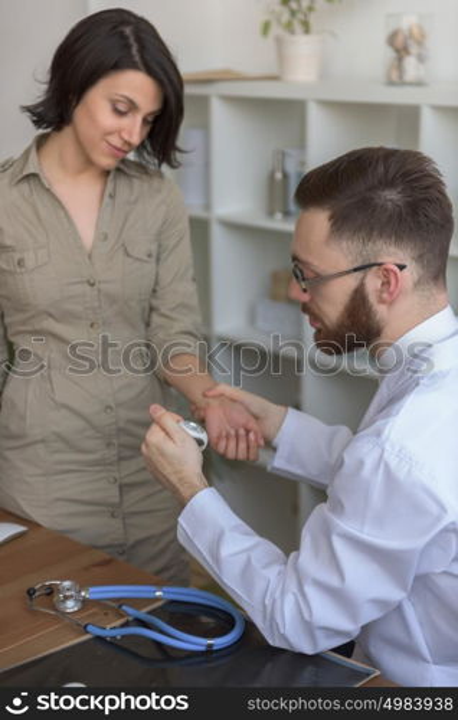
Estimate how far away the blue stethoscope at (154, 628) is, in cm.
173.0
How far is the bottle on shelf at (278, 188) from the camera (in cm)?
338.7
